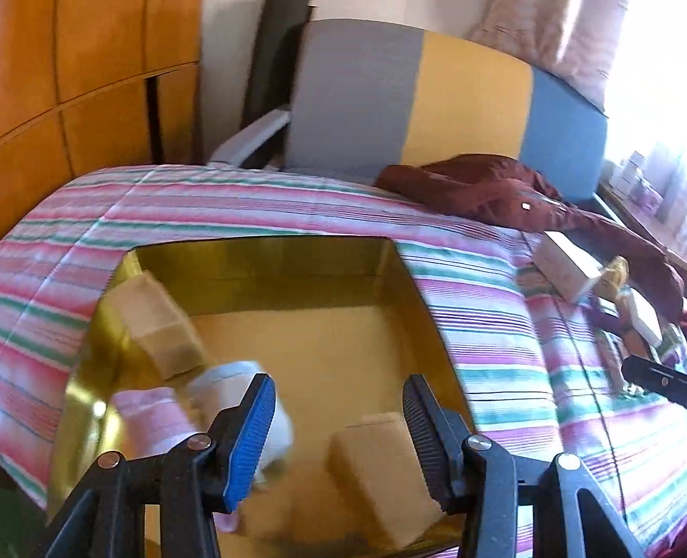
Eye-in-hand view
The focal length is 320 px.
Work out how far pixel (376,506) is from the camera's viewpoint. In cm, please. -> ~13.4 cm.
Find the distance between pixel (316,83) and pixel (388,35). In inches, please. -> ~10.9 in.
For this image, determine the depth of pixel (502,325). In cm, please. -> ~31.2 cm.
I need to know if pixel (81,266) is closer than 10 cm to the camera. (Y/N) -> N.
